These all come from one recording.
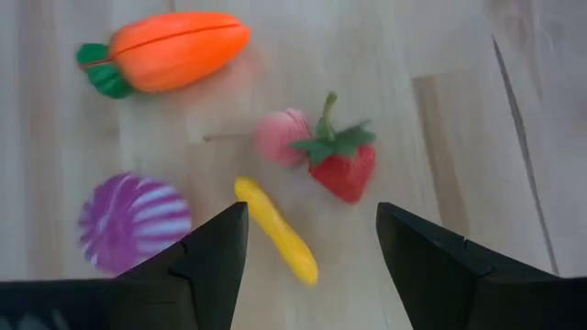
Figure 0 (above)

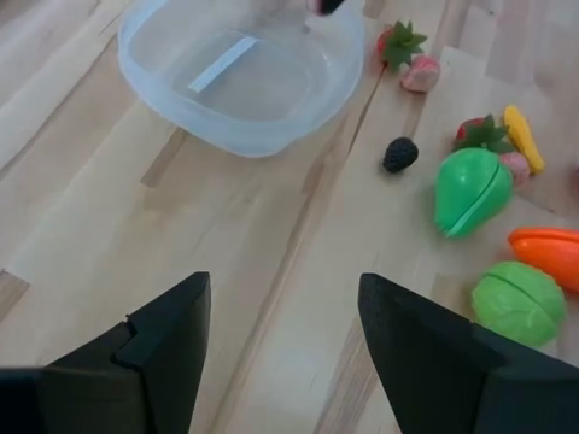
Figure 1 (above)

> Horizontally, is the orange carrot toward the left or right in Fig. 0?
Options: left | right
left
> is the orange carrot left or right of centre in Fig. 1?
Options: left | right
right
